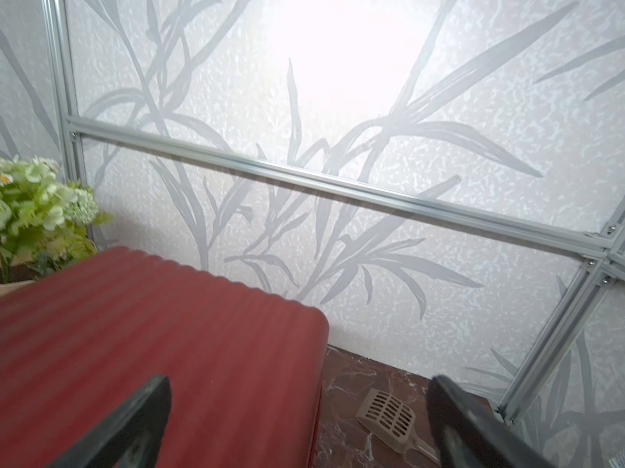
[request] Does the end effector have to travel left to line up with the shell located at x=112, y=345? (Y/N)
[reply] Y.
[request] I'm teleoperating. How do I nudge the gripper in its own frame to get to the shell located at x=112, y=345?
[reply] 19.5 cm left / 13.1 cm down / 13.5 cm forward.
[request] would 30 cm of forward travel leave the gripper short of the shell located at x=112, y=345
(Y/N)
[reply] N.
